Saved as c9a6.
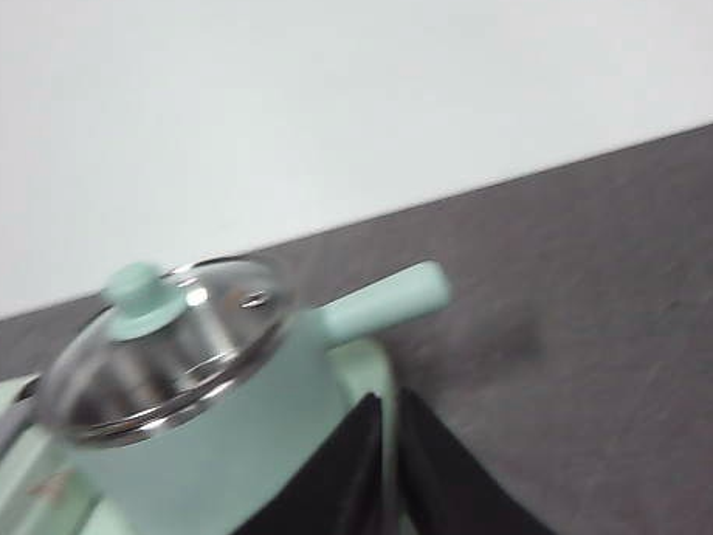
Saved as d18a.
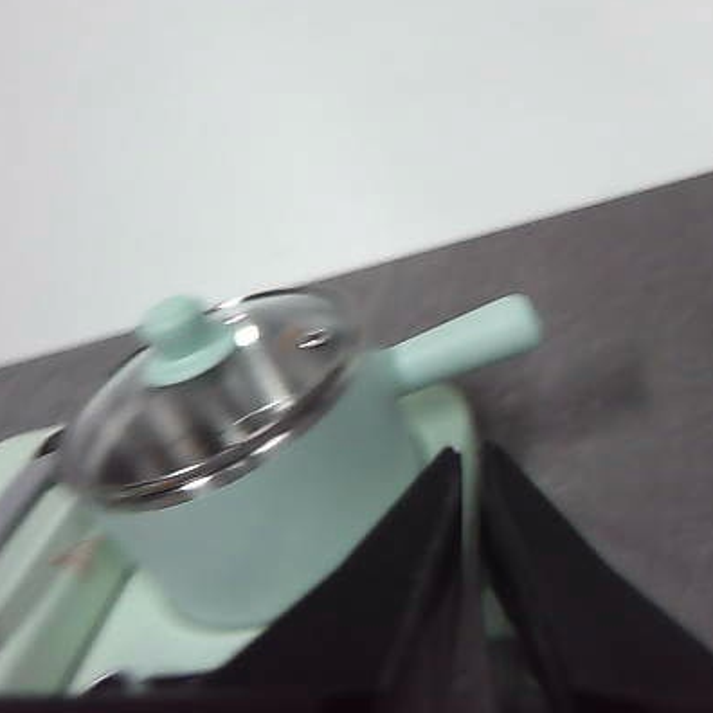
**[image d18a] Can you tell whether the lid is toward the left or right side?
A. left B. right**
A

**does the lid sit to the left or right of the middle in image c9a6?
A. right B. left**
B

